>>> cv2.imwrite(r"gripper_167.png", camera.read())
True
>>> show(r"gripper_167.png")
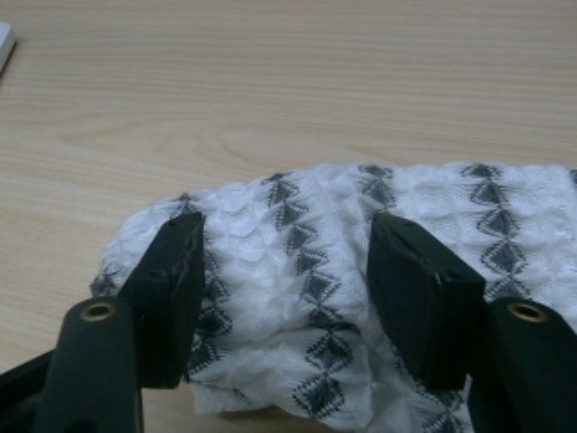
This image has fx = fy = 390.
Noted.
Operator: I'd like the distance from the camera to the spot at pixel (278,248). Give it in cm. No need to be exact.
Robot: 10 centimeters
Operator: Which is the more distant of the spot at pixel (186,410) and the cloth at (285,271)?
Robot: The spot at pixel (186,410)
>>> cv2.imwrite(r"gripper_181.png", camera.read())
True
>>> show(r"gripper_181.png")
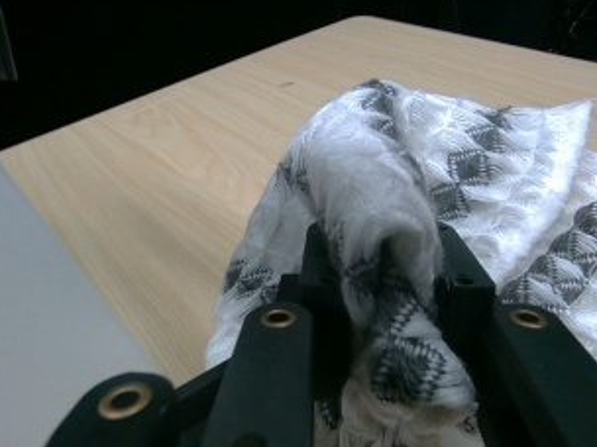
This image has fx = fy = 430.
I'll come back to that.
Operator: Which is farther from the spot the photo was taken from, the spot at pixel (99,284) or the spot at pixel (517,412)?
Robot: The spot at pixel (99,284)
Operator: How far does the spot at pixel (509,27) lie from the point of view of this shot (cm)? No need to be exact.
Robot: 153 centimeters
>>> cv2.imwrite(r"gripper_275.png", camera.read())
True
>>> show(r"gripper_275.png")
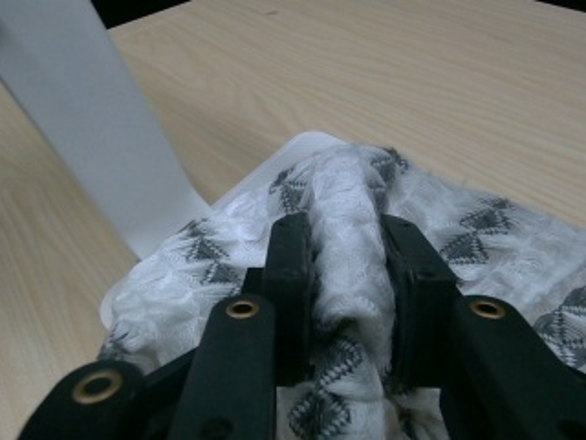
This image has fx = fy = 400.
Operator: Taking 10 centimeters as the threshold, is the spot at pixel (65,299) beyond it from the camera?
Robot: Yes
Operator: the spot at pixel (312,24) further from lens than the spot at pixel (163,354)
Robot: Yes
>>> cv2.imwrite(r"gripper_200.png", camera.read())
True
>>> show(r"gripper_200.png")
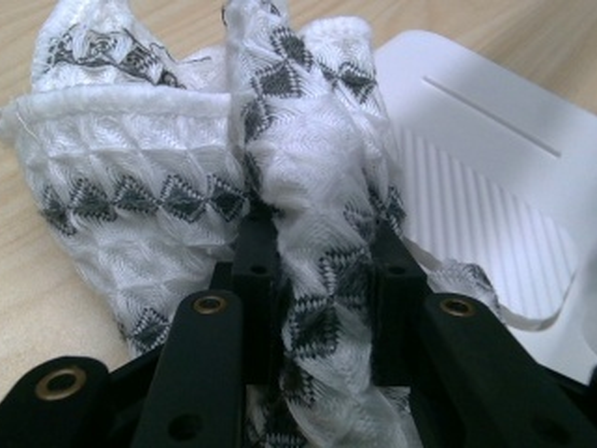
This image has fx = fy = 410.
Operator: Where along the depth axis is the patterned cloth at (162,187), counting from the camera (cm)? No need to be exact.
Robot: 9 centimeters
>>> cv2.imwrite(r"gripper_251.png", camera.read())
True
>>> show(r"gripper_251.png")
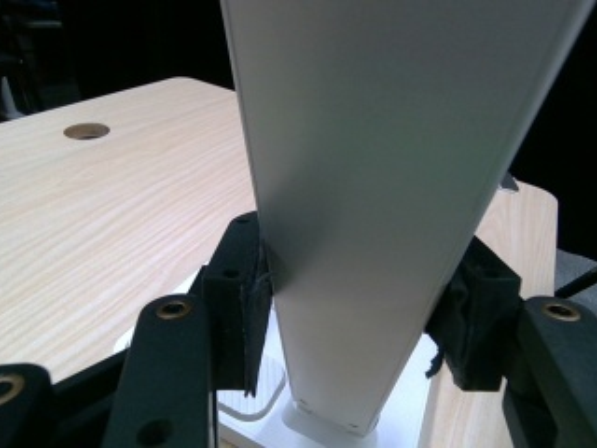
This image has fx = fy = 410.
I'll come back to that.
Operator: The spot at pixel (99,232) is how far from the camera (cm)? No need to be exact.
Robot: 34 centimeters
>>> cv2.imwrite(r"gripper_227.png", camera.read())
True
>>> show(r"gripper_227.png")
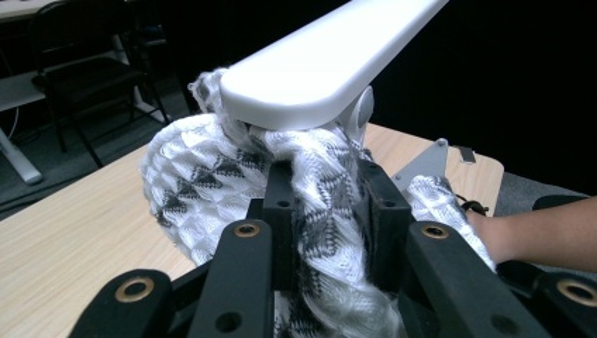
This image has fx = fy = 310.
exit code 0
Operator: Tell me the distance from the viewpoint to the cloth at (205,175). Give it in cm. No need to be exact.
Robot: 13 centimeters
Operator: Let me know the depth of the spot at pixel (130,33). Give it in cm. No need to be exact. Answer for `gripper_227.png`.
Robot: 144 centimeters
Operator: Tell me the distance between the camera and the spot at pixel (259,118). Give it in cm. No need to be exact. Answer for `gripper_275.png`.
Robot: 31 centimeters
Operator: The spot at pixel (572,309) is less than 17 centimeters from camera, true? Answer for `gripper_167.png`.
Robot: Yes
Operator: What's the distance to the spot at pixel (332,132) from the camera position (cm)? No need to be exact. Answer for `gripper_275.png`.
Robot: 29 centimeters
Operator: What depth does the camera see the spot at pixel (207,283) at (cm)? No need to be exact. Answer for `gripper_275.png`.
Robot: 12 centimeters
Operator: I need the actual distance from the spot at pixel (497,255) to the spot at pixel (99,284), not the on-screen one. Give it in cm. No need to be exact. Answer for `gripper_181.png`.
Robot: 23 centimeters
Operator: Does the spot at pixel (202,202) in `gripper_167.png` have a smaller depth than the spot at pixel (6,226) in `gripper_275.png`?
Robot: Yes
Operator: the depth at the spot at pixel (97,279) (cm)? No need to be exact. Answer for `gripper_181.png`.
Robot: 26 centimeters
